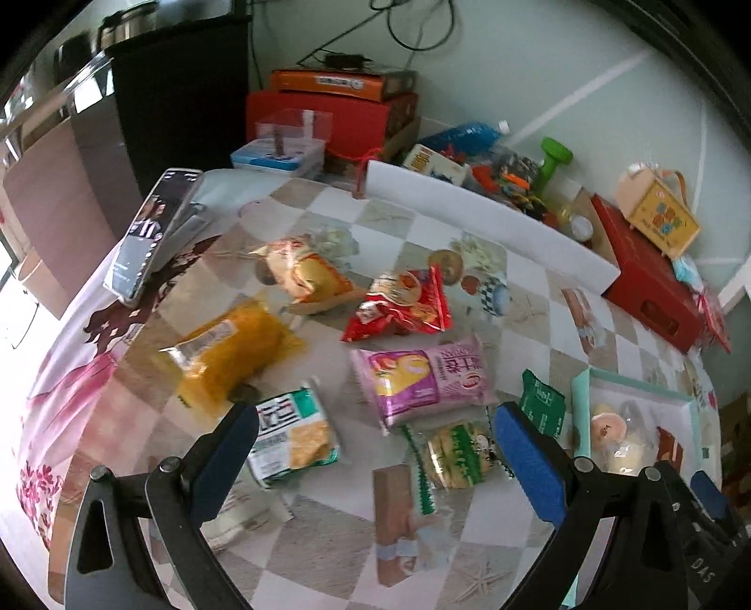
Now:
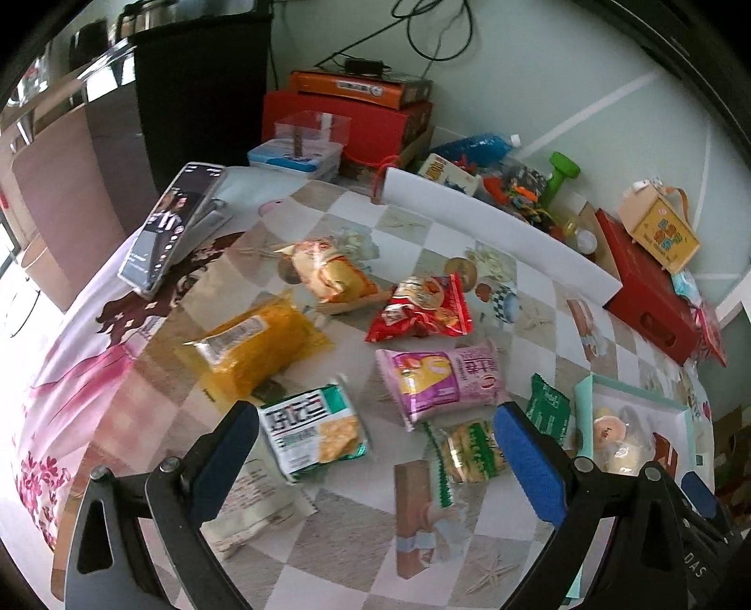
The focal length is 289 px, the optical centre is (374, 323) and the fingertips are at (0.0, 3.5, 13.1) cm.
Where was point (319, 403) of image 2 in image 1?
[289, 407]
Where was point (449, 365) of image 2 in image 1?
[427, 364]
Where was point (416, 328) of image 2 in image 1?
[394, 326]
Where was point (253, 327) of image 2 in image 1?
[223, 332]
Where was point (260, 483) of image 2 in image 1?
[236, 488]
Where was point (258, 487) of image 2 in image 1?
[234, 493]
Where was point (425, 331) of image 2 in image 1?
[405, 329]
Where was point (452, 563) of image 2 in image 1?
[437, 571]
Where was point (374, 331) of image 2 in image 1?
[350, 331]
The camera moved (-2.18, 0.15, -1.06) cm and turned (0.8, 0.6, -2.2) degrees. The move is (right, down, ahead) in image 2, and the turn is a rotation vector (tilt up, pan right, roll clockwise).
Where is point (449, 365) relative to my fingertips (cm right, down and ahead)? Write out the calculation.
Same point in image 1: (427, 364)
Lens distortion: small
Without the rotation = (427, 364) rotated by (-0.8, -0.6, 2.2) degrees = (422, 370)
Disparity in x = 422 - 449 = -27 px
Pixels from centre = 422 - 374 = 48 px
Depth = (focal length * move right - pixels from centre * move ahead) / disparity = (289 * (-2.18) - 48 * (-1.06)) / (-27) = (-630.02 - (-50.88)) / (-27) = -579.14 / (-27) = 21.4 cm
Right of the camera: about 5.7 cm
Down from the camera: about 3.2 cm
From the fingertips = (right, down, depth) - fingertips = (5.7, 3.2, 21.4) - (0.0, 3.5, 13.1) = (5.7, -0.3, 8.3) cm
Between the fingers? no
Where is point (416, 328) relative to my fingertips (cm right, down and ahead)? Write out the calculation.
Same point in image 1: (394, 326)
Lens distortion: small
Without the rotation = (394, 326) rotated by (-0.8, -0.6, 2.2) degrees = (391, 331)
Disparity in x = 391 - 416 = -25 px
Pixels from centre = 391 - 374 = 17 px
Depth = (focal length * move right - pixels from centre * move ahead) / disparity = (289 * (-2.18) - 17 * (-1.06)) / (-25) = (-630.02 - (-18.02)) / (-25) = -612 / (-25) = 24.5 cm
Right of the camera = (x - centre x) * depth / focal length = (416 - 374) * 24.5 / 289 = 3.6 cm
Down from the camera = (y - centre y) * depth / focal length = (328 - 323) * 24.5 / 289 = 0.4 cm
From the fingertips = (right, down, depth) - fingertips = (3.6, 0.4, 24.5) - (0.0, 3.5, 13.1) = (3.6, -3.1, 11.4) cm
Between the fingers? no
